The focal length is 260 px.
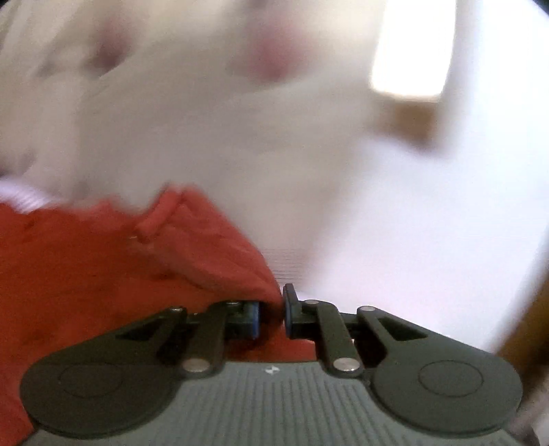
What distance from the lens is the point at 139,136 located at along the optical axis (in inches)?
14.92

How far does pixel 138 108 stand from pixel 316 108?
0.980ft

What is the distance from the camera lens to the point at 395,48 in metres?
0.325

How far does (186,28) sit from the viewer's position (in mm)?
299

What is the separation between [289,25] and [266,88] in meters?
0.111

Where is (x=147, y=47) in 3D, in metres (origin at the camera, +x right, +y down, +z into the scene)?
(-0.218, -0.315, 0.305)

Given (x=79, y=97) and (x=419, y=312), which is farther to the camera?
(x=419, y=312)

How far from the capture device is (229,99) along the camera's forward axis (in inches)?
13.54

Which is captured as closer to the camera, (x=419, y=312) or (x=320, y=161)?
(x=320, y=161)

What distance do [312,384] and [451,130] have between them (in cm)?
51.3

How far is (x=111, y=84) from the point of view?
0.331 meters

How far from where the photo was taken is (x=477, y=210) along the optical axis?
1.394 feet

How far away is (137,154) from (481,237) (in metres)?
0.723

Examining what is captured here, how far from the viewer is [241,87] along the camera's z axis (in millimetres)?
333

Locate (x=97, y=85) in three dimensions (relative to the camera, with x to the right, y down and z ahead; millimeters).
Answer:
(-337, -279, 333)

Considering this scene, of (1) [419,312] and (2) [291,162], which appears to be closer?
(2) [291,162]

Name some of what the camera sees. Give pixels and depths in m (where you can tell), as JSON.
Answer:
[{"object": "white wall", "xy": [446, 206], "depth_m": 0.426}, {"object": "red garment", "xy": [103, 268]}]

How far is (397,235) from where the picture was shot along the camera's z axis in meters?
0.448
